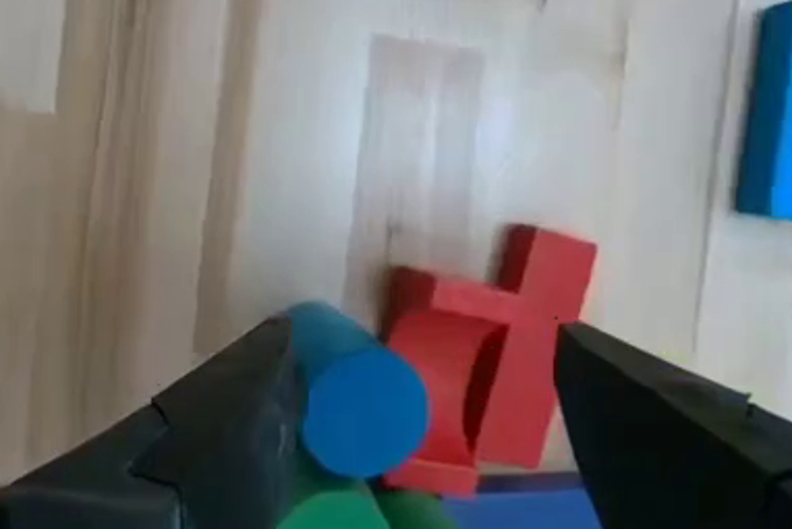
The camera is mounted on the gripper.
Operator: Tapping the red block @ (494, 364) on its right side as the camera sees it: will that move the red block @ (494, 364) away from the blue cylinder @ (359, 411)?
Robot: No.
Operator: Suppose the blue cylinder @ (359, 411) stays put and the red block @ (494, 364) is blown toward it. Would the red block @ (494, 364) drift to the right in the photo?
Robot: No.
